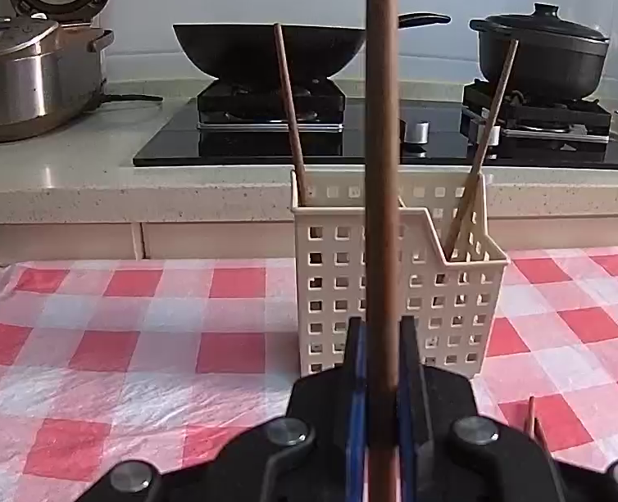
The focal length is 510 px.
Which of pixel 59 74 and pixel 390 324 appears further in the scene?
pixel 59 74

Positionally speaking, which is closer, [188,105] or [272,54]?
[272,54]

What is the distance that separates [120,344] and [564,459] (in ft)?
1.187

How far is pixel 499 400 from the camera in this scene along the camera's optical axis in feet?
1.155

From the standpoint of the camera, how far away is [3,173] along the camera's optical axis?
1.812ft

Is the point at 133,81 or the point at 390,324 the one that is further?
the point at 133,81

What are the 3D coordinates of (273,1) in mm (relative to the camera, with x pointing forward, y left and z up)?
(960, 87, 513)

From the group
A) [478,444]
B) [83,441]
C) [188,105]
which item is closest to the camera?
[478,444]

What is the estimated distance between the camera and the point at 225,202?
513 mm

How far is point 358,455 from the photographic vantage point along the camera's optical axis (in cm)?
8.2

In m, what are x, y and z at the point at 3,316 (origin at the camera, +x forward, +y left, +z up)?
(0.439, 0.308, -0.070)

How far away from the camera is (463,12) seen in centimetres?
99.1

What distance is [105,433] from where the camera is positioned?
322 mm

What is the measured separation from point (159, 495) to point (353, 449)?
0.110ft

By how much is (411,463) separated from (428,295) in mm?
268

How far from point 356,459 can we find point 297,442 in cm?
1.1

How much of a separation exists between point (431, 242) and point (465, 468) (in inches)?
9.96

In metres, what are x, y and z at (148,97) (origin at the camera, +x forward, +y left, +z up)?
(0.956, 0.331, 0.300)

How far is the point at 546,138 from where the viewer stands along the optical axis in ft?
2.412

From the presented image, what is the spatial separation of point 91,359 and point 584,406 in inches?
15.72

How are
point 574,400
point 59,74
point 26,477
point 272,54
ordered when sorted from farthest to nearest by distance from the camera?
point 59,74, point 272,54, point 574,400, point 26,477

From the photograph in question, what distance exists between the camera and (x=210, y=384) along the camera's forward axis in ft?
1.237

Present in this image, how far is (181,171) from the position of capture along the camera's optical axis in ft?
1.794
